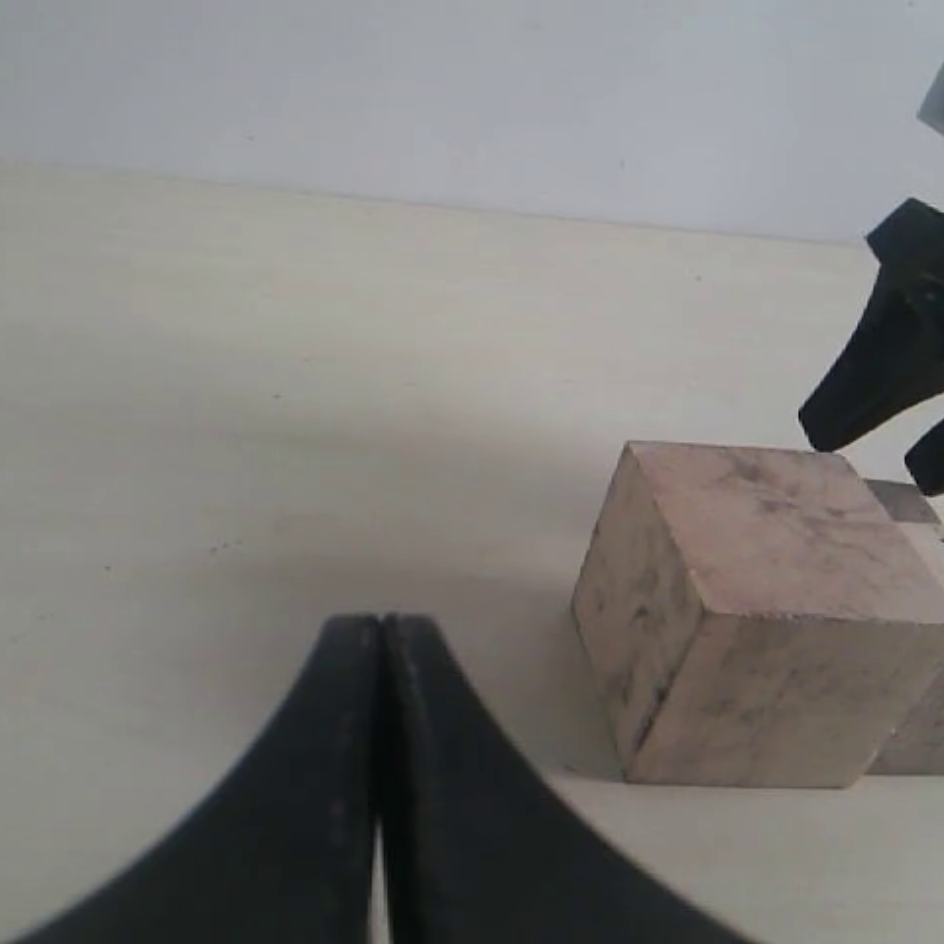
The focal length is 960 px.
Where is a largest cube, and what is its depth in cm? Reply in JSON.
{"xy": [758, 600], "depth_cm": 26.7}
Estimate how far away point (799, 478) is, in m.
0.315
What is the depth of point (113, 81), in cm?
61.4
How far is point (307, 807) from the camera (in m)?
0.075
